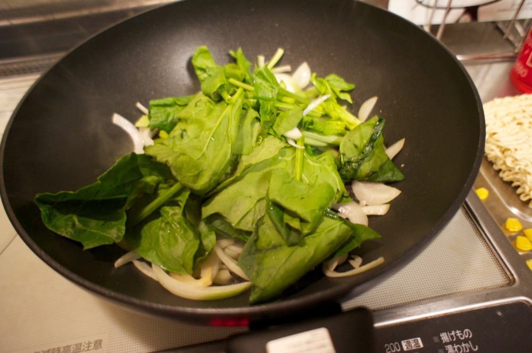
**Give your best guess for how wide the vegetable stem at (154, 205) is. Give it in cm.**
0.5 centimetres

**What's the distance from my viewpoint to the spinach leaf at (102, 202), in cm?**
The camera is 22.9 centimetres from the spinach leaf at (102, 202).

